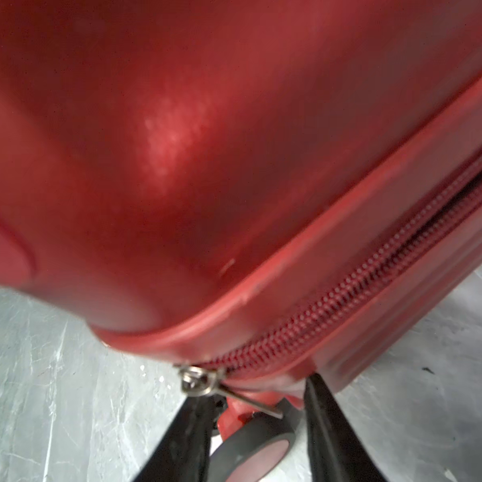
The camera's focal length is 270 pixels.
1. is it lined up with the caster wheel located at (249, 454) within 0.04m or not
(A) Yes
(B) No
(B)
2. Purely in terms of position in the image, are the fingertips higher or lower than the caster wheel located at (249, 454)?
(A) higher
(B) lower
(A)
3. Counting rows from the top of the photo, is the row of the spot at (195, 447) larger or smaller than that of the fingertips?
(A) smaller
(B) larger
(B)
